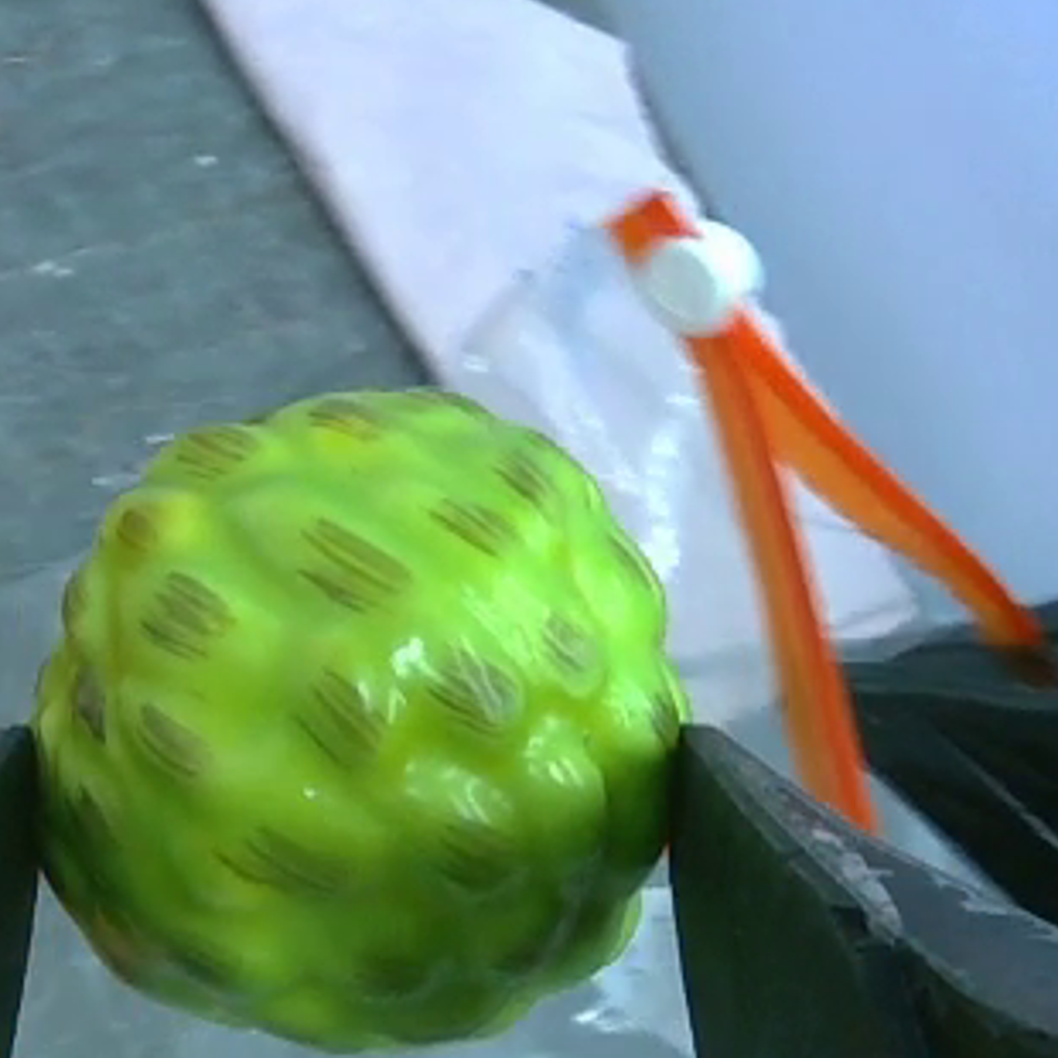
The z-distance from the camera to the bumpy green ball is 12 cm.
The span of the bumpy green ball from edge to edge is 7 cm.
